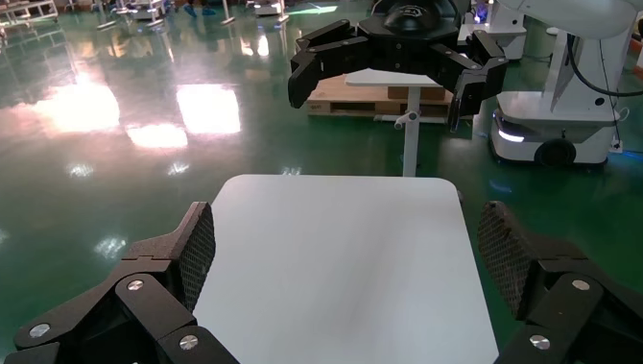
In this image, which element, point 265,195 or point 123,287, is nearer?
point 123,287

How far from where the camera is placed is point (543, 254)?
0.401ft

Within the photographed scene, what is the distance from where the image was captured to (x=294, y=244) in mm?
835

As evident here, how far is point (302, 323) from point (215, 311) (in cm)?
14.6

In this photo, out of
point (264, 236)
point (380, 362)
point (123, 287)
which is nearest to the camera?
point (123, 287)

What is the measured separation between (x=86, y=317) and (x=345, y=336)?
607 millimetres

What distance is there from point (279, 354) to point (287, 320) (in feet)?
0.21

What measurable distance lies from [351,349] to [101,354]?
0.59m

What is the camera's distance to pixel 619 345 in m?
0.10

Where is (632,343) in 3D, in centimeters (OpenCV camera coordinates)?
(7.1, 3.7, 9.6)

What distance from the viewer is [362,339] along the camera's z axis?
653mm

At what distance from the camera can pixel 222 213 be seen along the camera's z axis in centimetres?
91.1

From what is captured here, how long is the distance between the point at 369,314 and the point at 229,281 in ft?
0.83

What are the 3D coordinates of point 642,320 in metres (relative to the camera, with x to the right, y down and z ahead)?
(0.074, 0.032, 0.096)

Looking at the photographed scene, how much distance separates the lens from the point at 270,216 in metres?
0.91

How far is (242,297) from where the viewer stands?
0.71 metres

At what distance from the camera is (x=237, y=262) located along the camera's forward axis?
2.573 feet

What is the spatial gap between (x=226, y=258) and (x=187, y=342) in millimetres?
733

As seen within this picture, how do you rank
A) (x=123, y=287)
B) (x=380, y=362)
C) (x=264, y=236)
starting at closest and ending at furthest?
(x=123, y=287) < (x=380, y=362) < (x=264, y=236)

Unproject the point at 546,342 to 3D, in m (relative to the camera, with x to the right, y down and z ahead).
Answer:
(0.046, 0.033, 0.084)

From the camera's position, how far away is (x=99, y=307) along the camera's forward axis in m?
0.10

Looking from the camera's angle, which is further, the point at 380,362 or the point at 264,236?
the point at 264,236
